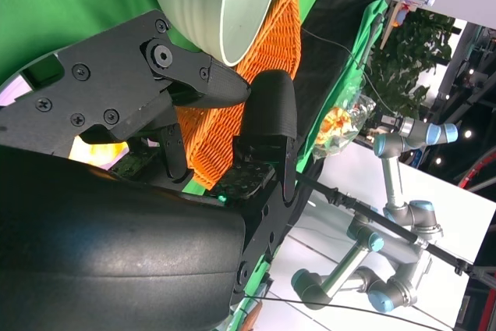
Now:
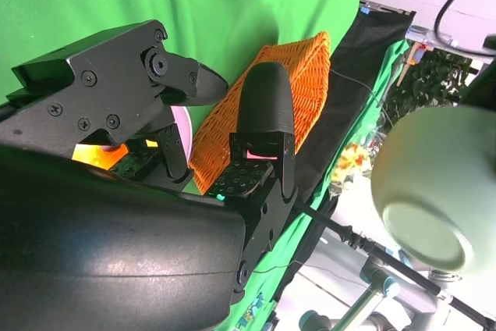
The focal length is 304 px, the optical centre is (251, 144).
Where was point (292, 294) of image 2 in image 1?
[282, 255]
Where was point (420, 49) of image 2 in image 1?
[403, 10]
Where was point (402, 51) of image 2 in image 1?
[381, 10]
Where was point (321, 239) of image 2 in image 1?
[309, 202]
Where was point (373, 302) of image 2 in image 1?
[360, 257]
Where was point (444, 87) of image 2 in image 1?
[427, 48]
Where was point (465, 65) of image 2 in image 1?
[448, 25]
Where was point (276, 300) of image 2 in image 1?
[268, 262]
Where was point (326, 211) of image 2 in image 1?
[312, 174]
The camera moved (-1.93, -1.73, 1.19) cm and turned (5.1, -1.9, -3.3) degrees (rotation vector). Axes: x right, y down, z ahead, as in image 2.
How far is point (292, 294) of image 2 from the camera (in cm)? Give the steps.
Same point in image 1: (282, 255)
Lens distortion: small
Corrected for the turn = (282, 255) rotated by (-5.1, 1.9, 3.3) degrees = (286, 289)
Shift in x = 286 - 292 = -6 px, too small to triangulate
Depth by eye ≈ 157.6 cm
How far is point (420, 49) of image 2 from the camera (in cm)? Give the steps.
Same point in image 1: (403, 10)
Lens distortion: small
Corrected for the turn = (403, 10) rotated by (-5.1, 1.9, 3.3) degrees = (417, 48)
Shift in x = 417 - 420 = -3 px, too small to triangulate
Depth by eye ≈ 248.0 cm
